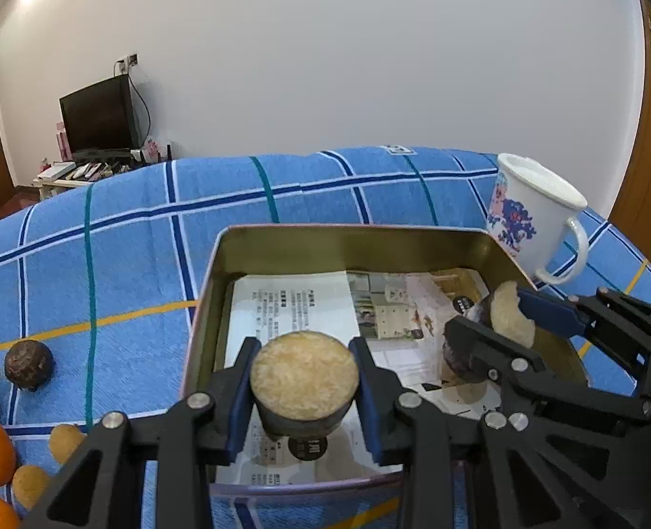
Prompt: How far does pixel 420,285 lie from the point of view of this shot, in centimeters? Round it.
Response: 22

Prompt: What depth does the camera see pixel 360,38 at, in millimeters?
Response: 855

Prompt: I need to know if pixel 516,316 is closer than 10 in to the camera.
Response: Yes.

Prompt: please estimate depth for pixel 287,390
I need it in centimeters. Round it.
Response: 9

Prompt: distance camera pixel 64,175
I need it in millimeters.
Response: 1262

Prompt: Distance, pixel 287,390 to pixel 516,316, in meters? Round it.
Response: 0.12

